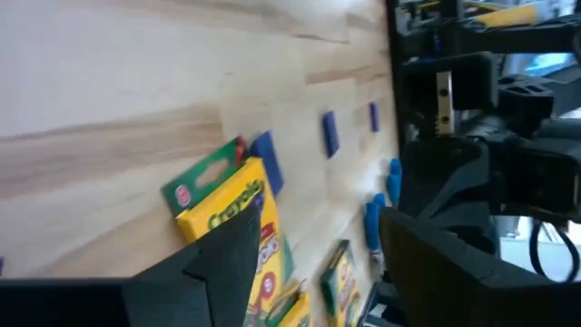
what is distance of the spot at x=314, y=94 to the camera Roughly 28.5 centimeters
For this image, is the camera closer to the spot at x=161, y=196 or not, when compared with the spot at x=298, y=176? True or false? True
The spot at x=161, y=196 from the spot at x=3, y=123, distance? Roughly 6.1 centimeters
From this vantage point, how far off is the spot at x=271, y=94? Roughly 21.7 centimeters
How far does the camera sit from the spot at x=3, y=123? Roughly 8.8 centimeters
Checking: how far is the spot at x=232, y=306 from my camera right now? Roughly 7.6 centimeters
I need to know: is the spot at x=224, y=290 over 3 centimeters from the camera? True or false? True
